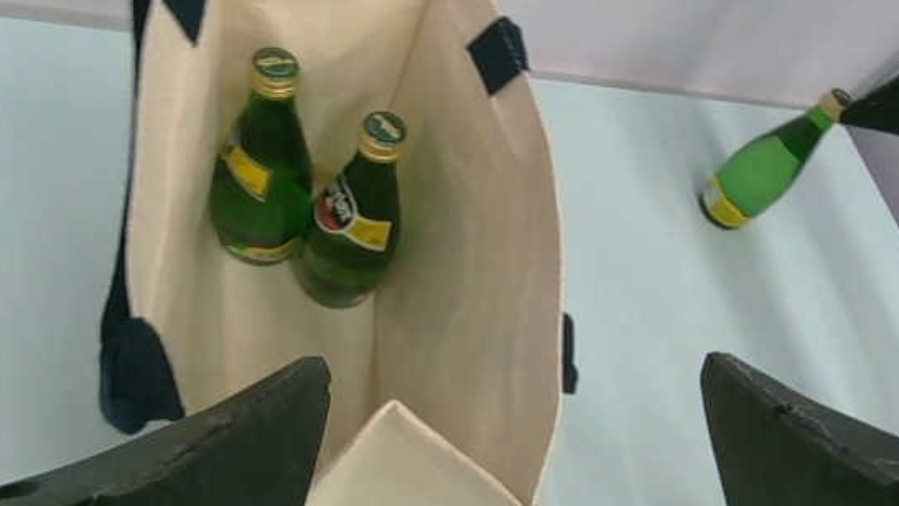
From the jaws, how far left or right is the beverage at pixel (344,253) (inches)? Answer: 4.6in left
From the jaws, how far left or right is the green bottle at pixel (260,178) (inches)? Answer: 6.4in left
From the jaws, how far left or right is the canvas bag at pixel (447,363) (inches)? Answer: 1.5in left
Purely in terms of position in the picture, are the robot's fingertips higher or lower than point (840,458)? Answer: higher
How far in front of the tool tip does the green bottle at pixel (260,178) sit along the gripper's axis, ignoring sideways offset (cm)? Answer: 23.5cm
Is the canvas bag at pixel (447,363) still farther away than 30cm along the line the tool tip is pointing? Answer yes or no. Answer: no
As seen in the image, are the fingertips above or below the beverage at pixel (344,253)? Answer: below
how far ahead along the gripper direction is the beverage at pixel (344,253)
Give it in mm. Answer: 214mm
